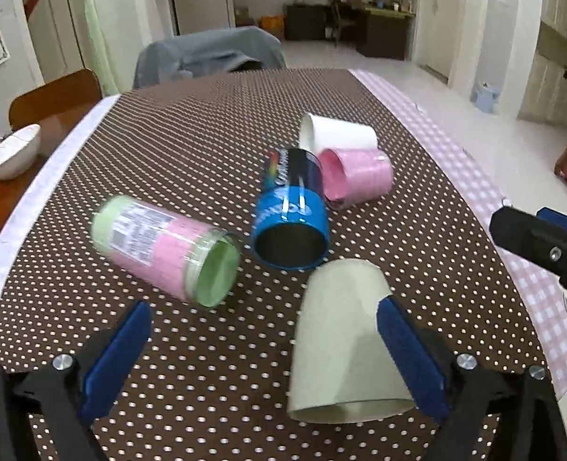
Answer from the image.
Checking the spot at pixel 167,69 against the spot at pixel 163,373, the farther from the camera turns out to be the spot at pixel 167,69.
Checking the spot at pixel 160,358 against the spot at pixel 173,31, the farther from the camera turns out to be the spot at pixel 173,31.
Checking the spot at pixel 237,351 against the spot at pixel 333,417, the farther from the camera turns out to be the spot at pixel 237,351.
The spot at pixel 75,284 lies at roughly 244 mm from the camera.
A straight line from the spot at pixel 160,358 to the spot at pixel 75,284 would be 133 mm long.
